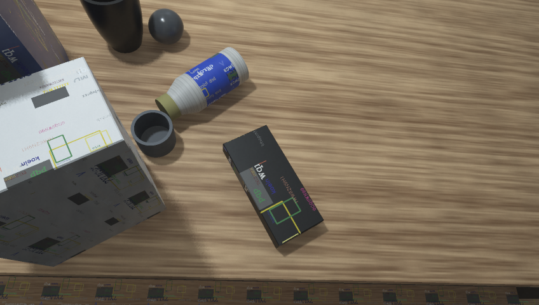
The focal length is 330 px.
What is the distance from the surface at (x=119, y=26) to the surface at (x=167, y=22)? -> Roughly 2.2 inches.
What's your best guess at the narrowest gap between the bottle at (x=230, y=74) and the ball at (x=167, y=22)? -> Roughly 2.1 inches.
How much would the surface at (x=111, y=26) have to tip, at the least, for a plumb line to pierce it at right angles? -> Roughly 87°.
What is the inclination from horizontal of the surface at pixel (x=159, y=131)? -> Roughly 0°.
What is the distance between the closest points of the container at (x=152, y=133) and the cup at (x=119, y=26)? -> Roughly 3.9 inches.
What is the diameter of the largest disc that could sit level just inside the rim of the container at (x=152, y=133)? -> Roughly 1.4 inches.
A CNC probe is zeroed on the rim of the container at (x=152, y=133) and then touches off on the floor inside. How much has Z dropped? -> Roughly 1.2 inches.
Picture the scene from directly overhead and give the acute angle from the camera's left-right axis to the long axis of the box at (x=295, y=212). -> Roughly 61°.
